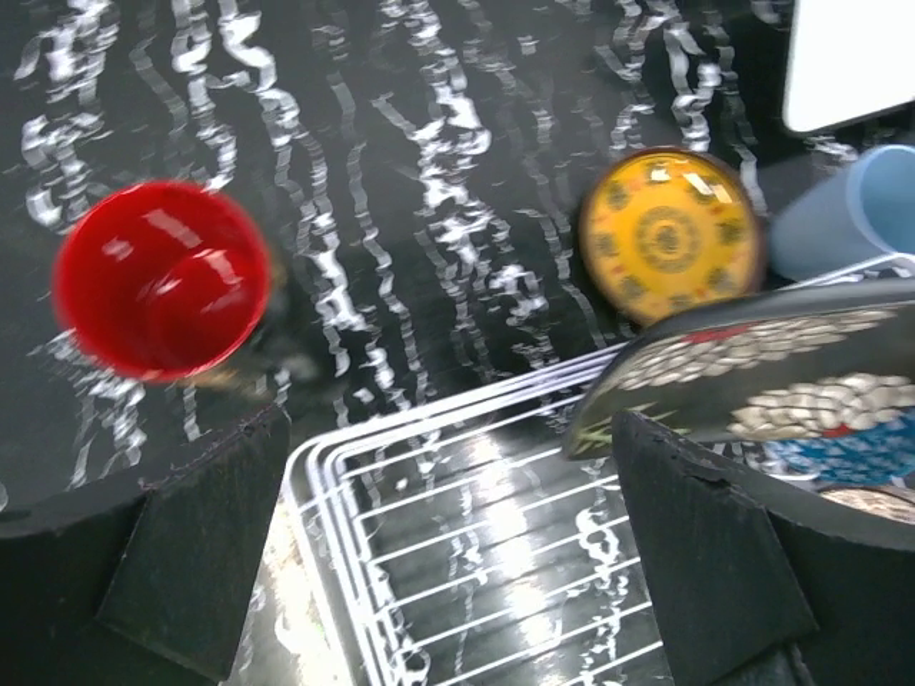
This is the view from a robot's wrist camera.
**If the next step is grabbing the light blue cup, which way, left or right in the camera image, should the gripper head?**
Right.

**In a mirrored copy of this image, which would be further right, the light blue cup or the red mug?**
The red mug.

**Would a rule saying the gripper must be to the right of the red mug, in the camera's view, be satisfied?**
Yes.

